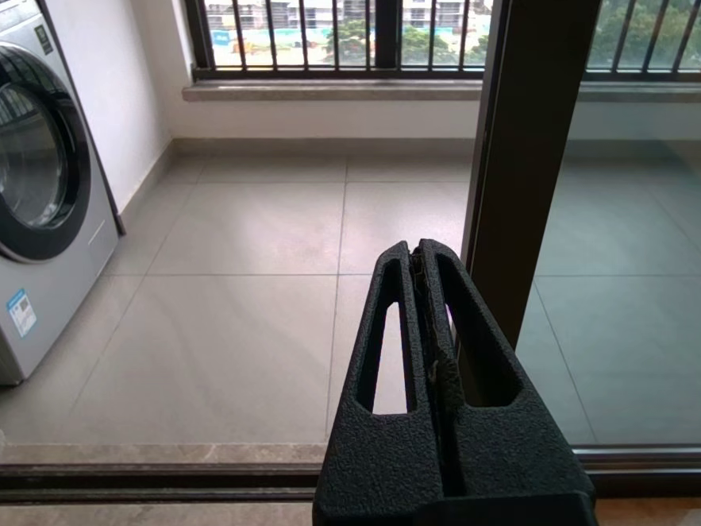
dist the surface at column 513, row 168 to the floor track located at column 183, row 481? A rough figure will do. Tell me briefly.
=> They're about 937 mm apart.
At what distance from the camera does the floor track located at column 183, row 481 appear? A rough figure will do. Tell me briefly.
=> Estimated at 1077 mm.
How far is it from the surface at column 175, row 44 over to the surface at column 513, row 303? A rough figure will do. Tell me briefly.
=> 1697 mm
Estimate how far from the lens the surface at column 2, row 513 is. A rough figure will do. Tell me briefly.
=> About 1017 mm.
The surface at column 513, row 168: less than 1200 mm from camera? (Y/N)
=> Y
